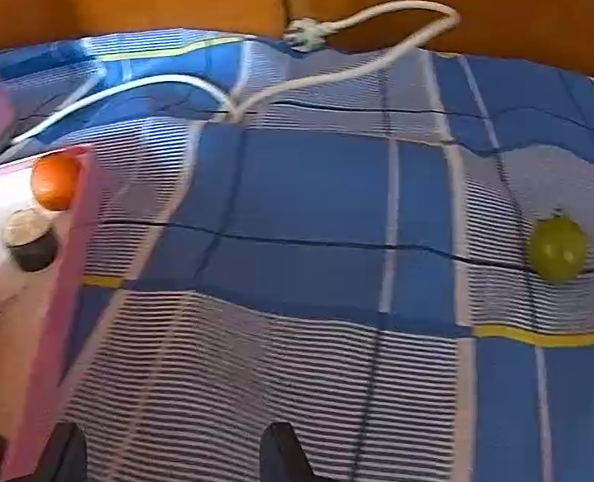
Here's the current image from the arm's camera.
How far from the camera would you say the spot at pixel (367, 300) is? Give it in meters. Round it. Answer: Approx. 0.24 meters
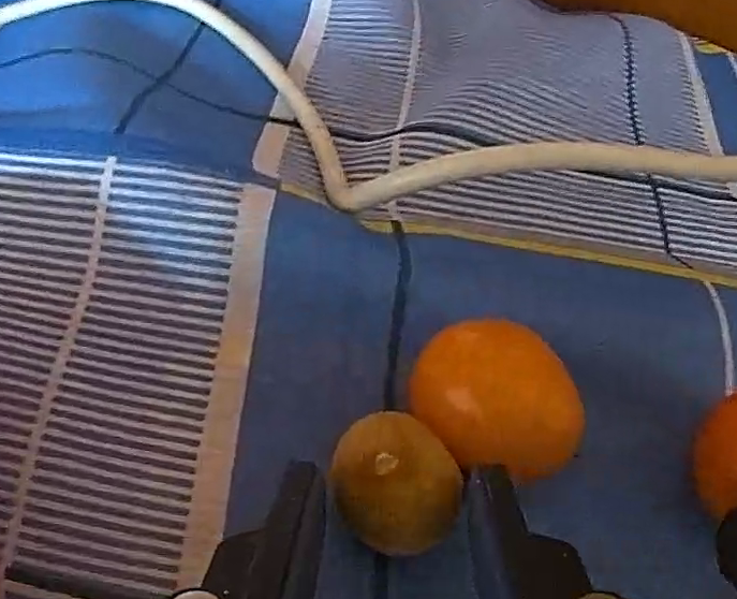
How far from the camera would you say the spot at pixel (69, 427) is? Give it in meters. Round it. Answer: Approx. 0.13 meters
